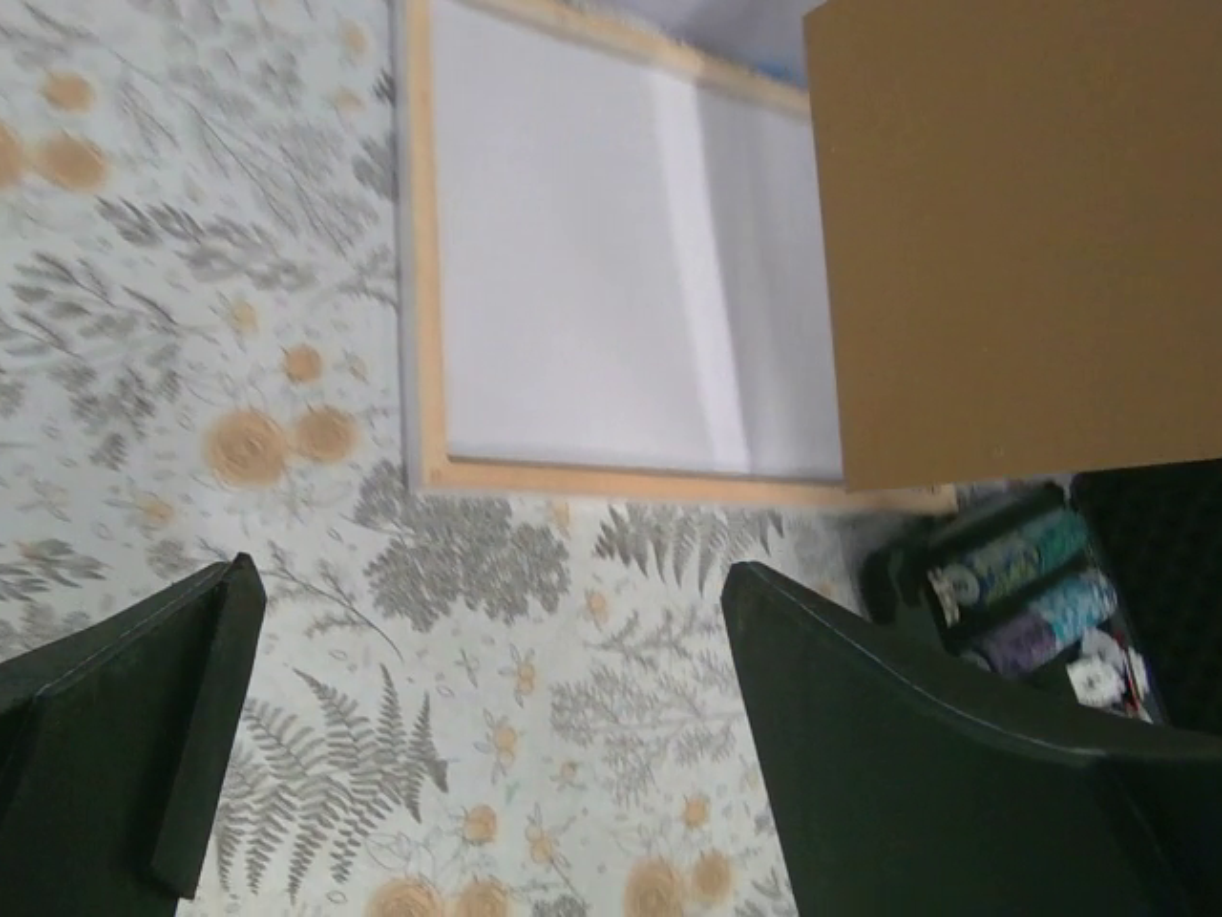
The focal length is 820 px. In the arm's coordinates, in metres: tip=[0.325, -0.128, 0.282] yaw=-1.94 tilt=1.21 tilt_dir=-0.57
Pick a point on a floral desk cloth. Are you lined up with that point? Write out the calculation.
Floral desk cloth: at (44, 249)
Going straight down, the gripper lands at: (223, 655)
Gap right in the picture ≈ -0.099 m
Gap up in the picture ≈ 0.181 m
Picture right, in the arm's axes = (cos(yaw), sin(yaw)) = (cos(-1.94), sin(-1.94)) = (-0.361, -0.933)
Picture up, in the arm's axes = (-sin(yaw), cos(yaw)) = (0.933, -0.361)
Move = gap right × picture right + gap up × picture up = -0.099 × (-0.361, -0.933) + 0.181 × (0.933, -0.361) = (0.205, 0.027) m
Target = tip + move = (0.325, -0.128) + (0.205, 0.027) = (0.530, -0.101) m
Distance to move = √(0.205² + 0.027²) = 0.207 m
Lined up (within 0.02 m)? 0.207 ≥ 0.02, so no
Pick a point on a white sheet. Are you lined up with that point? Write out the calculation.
White sheet: at (636, 310)
Going straight down, the gripper lands at: (223, 655)
Gap right in the picture ≈ 0.239 m
Gap up in the picture ≈ 0.229 m
Picture right, in the arm's axes = (cos(yaw), sin(yaw)) = (cos(-1.94), sin(-1.94)) = (-0.361, -0.933)
Picture up, in the arm's axes = (-sin(yaw), cos(yaw)) = (0.933, -0.361)
Move = gap right × picture right + gap up × picture up = 0.239 × (-0.361, -0.933) + 0.229 × (0.933, -0.361) = (0.127, -0.306) m
Target = tip + move = (0.325, -0.128) + (0.127, -0.306) = (0.452, -0.434) m
Distance to move = √(0.127² + (-0.306)²) = 0.331 m
Lined up (within 0.02 m)? 0.331 ≥ 0.02, so no
